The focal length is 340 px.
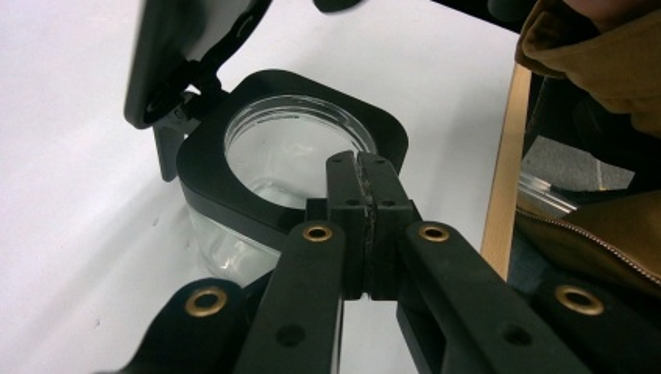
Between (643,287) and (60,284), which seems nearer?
(60,284)

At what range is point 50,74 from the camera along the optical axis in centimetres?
23.3

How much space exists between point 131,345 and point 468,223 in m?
0.201

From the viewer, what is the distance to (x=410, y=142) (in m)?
0.262

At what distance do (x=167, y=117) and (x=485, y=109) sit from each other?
275mm

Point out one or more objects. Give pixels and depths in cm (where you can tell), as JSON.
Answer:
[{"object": "jar", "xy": [298, 151]}, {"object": "lid", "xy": [167, 53], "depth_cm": 10.8}]

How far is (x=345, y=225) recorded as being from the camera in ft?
0.276

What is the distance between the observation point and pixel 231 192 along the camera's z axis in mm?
110

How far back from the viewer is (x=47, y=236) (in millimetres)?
168

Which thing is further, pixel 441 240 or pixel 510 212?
pixel 510 212

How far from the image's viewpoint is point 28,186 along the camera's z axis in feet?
0.595

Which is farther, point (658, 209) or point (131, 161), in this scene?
point (658, 209)

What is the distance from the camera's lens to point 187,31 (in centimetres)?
10.8

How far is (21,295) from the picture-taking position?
0.151 m

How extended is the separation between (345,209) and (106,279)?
0.142 metres

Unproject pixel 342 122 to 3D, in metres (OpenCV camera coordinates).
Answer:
(0.005, -0.028, 0.146)

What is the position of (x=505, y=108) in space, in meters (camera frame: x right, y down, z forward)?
(0.166, -0.075, 0.319)

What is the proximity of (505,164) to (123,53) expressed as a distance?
31.4cm
